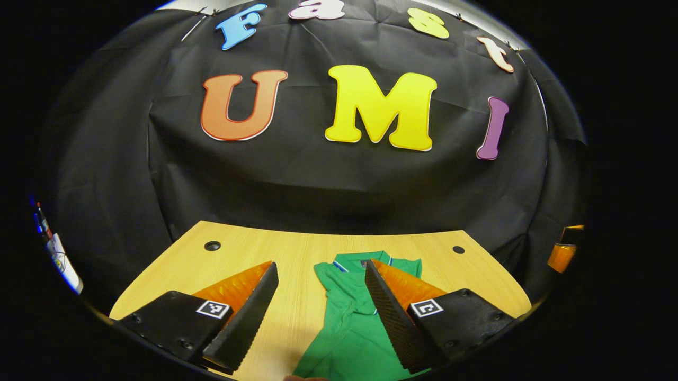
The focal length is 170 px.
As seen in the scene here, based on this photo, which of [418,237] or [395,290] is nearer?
[395,290]

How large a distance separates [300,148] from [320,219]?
0.778 feet

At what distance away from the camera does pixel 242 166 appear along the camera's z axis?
1.314 ft

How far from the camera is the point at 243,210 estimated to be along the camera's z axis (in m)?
0.460

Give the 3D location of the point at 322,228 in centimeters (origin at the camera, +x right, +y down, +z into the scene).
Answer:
(-4.7, 12.3, 50.4)

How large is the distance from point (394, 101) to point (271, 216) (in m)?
0.495

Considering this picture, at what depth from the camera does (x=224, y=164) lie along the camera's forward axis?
395 millimetres

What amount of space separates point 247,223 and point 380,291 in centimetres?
50.0

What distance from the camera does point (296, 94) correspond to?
0.342 meters

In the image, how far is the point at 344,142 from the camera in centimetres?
39.8

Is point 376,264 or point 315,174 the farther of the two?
point 315,174

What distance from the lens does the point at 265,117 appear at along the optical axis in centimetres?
36.0

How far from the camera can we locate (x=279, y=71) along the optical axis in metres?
0.316

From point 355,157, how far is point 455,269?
0.422 metres

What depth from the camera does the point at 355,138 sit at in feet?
1.295

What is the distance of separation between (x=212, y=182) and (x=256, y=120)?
25.3 centimetres

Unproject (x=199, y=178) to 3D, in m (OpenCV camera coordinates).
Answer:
(-0.440, -0.051, 0.406)

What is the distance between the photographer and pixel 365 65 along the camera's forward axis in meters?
0.310

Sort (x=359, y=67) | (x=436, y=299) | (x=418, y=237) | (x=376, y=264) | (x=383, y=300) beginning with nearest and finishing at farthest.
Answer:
(x=436, y=299) → (x=383, y=300) → (x=376, y=264) → (x=359, y=67) → (x=418, y=237)

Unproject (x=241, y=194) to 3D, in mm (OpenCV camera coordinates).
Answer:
(-277, 5, 435)

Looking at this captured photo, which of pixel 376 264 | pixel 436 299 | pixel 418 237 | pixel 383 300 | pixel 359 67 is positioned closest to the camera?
pixel 436 299

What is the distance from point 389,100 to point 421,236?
1.478 feet
